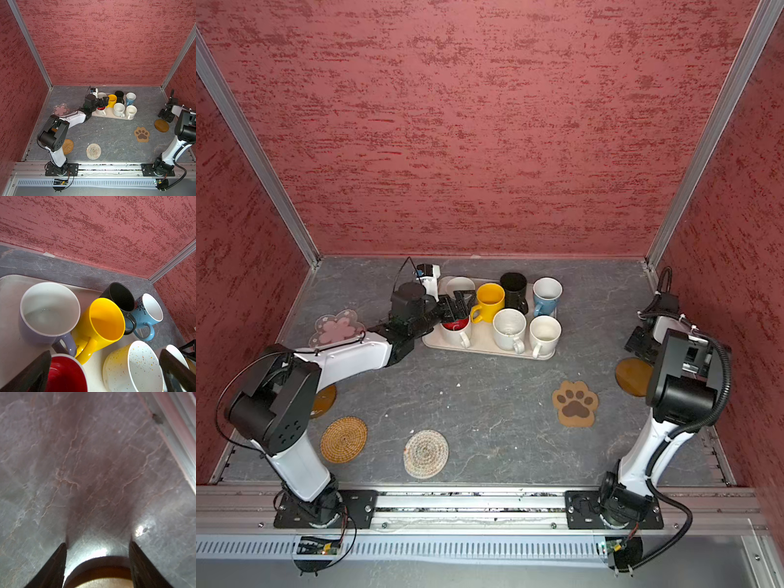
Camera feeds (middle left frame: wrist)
The left/right displacement of the speckled cream mug at <134, 367> relative to the tool tip is 2.8 in right.
Straight-line range from the fingertips to the yellow mug at <105, 321>: 6.3 in.
Counting only the direction the gripper points, the speckled cream mug at <134, 367> is ahead of the jaw tips by 3.9 in.
